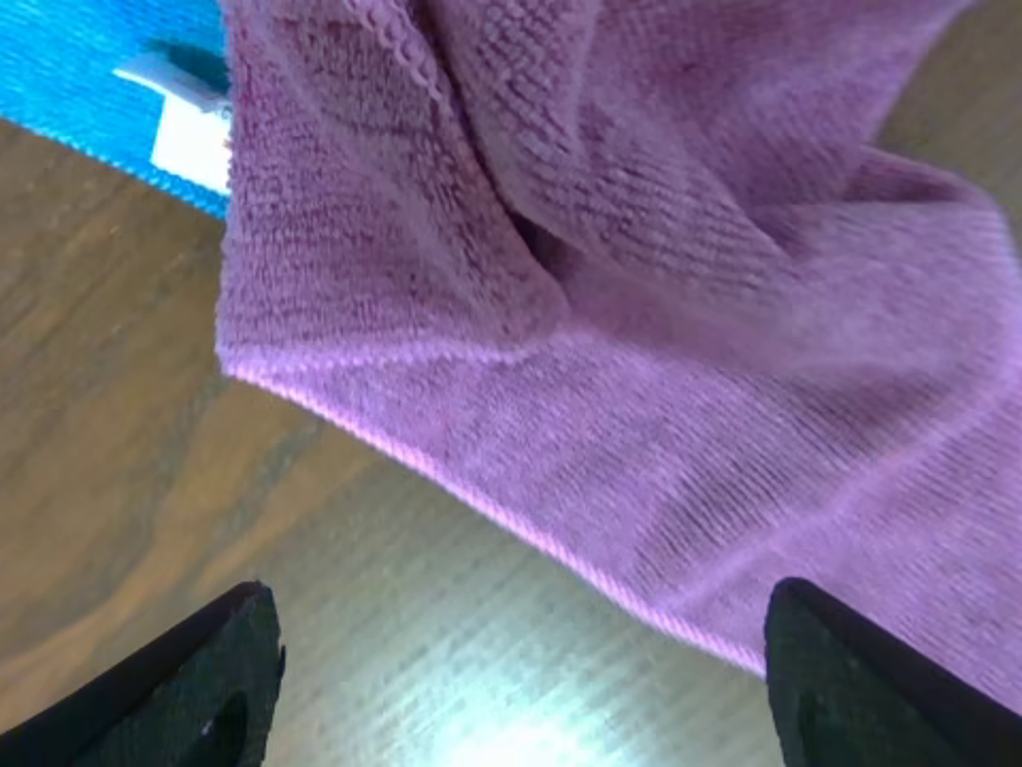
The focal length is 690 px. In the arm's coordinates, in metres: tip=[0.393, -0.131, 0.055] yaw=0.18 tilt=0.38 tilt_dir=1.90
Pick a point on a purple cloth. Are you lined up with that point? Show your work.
Purple cloth: pixel (469, 295)
Spot straight below the gripper: (530, 518)
Gap right in the picture ~ -0.010 m
Gap up in the picture ~ 0.050 m
Picture right, in the arm's axes = (cos(yaw), sin(yaw)) = (cos(0.18), sin(0.18)) = (0.984, 0.179)
Picture up, in the arm's axes = (-sin(yaw), cos(yaw)) = (-0.179, 0.984)
Move = gap right * picture right + gap up * picture up = -0.010 * (0.984, 0.179) + 0.050 * (-0.179, 0.984) = (-0.019, 0.047) m
Goal = tip + move = (0.393, -0.131) + (-0.019, 0.047) = (0.374, -0.084) m
Length of the move = sqrt((-0.019)**2 + 0.047**2) = 0.051 m
Lined up (within 0.02 m)? 0.051 >= 0.02, so no
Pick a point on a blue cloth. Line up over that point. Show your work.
Blue cloth: pixel (20, 56)
Spot straight below the gripper: (530, 518)
Gap right in the picture ~ -0.107 m
Gap up in the picture ~ 0.100 m
Picture right, in the arm's axes = (cos(yaw), sin(yaw)) = (cos(0.18), sin(0.18)) = (0.984, 0.179)
Picture up, in the arm's axes = (-sin(yaw), cos(yaw)) = (-0.179, 0.984)
Move = gap right * picture right + gap up * picture up = -0.107 * (0.984, 0.179) + 0.100 * (-0.179, 0.984) = (-0.123, 0.079) m
Goal = tip + move = (0.393, -0.131) + (-0.123, 0.079) = (0.270, -0.052) m
Length of the move = sqrt((-0.123)**2 + 0.079**2) = 0.146 m
Already lined up (within 0.02 m)? 0.146 >= 0.02, so no
